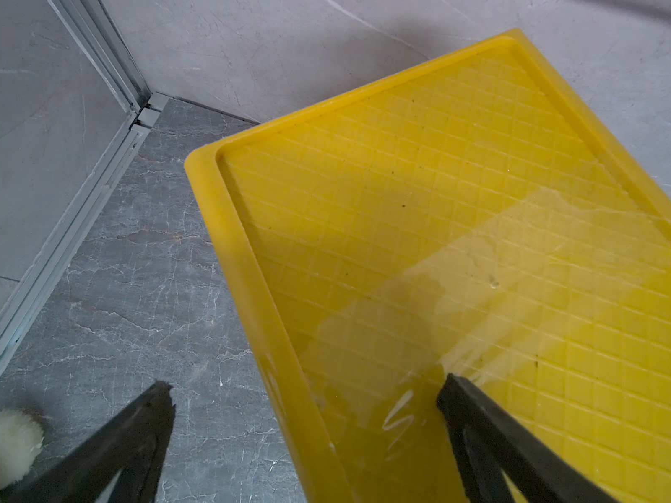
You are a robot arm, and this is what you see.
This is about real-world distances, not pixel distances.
[request] How long would a straight line from the spot at pixel 429,22 to the spot at pixel 190,44 be?
[reply] 10.3 inches.
[request] How long would a straight line from the spot at pixel 283,405 to the spot at pixel 400,215 be?
[reply] 3.1 inches.
[request] How long would a straight line from the spot at pixel 290,198 to the spot at pixel 30,322 be?
[reply] 14.2 inches.
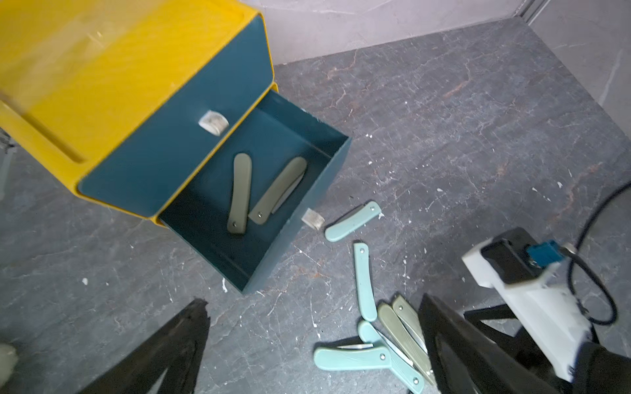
[request] How long would a straight line from the spot at pixel 249,349 to the spot at pixel 398,151 be?
[reply] 14.4 inches.
[request] How long would a straight line from the spot at pixel 115,237 to the spot at pixel 519,203 be?
[reply] 25.5 inches.
[request] How long would a straight line from the spot at pixel 543,191 to the spot at pixel 89,330 be?
[reply] 28.1 inches.
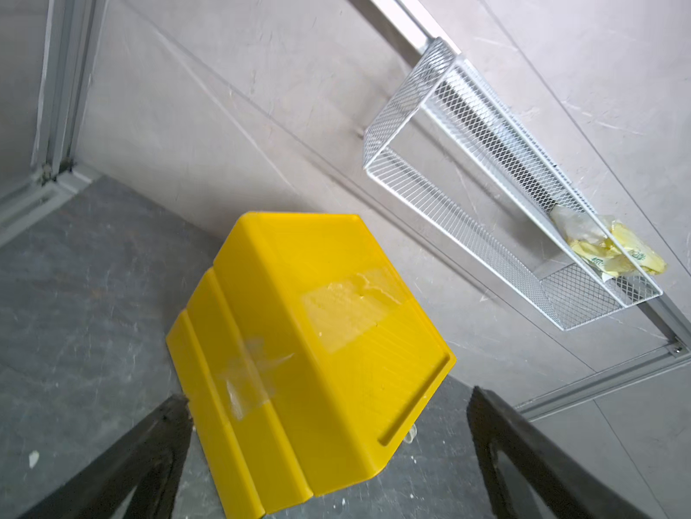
[request] How long would a straight line from the spot at pixel 115,264 to the spot at pixel 90,306 be?
[reply] 2.5 inches.
[request] How long would a straight line from the spot at pixel 347,238 to the spot at pixel 282,194 be?
[reply] 7.5 inches.
[request] How long would a straight line from the spot at pixel 569,370 to the spot at pixel 465,345 be?
[reply] 11.5 inches.
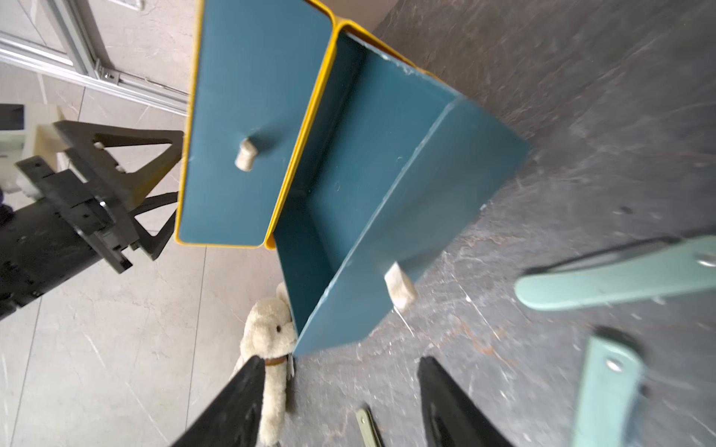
[request] How long would a straight line from the spot at pixel 344,391 to the spot at pixel 595,346 be?
[reply] 12.1 inches.
[request] How long would a straight line from the spot at pixel 244,120 to the spot at pixel 455,260 be?
[reply] 8.2 inches.
[request] How long would a straight line from the spot at pixel 534,250 to the spot at pixel 53,381 be?
[reply] 29.9 inches.
